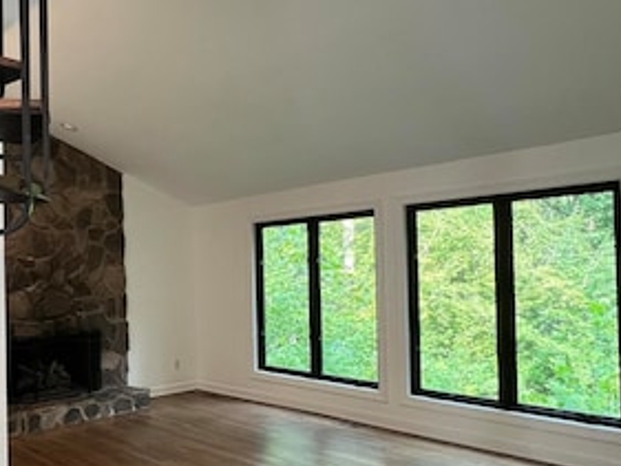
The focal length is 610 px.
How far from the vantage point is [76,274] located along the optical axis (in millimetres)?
6277

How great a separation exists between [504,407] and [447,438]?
1.74 ft

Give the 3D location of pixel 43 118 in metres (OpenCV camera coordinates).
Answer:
(-0.65, -0.28, 1.39)

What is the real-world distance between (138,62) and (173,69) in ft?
0.99

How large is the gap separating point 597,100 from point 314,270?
116 inches

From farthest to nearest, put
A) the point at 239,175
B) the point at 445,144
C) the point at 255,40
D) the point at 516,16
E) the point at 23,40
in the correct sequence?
the point at 239,175
the point at 445,144
the point at 255,40
the point at 516,16
the point at 23,40

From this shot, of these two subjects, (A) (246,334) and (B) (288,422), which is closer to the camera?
(B) (288,422)

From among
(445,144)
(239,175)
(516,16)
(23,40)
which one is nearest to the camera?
(23,40)

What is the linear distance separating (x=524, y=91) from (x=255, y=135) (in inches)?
84.9

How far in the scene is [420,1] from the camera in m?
3.40

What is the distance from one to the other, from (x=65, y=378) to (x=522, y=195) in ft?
15.2

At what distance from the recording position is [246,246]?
21.9ft

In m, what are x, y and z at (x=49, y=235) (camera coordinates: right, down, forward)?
(-2.81, 0.03, 6.09)

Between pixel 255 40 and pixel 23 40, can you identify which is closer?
pixel 23 40

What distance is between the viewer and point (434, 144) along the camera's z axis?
190 inches

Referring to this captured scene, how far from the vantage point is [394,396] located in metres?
5.30

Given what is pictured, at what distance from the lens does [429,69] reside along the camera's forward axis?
3.94 m

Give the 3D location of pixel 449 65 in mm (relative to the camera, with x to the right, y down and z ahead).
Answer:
(781, -987, 3869)

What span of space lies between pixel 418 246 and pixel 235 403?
2593mm

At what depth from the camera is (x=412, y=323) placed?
5.30 m

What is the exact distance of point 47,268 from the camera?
238 inches

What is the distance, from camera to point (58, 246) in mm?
6166

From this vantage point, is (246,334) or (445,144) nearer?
(445,144)
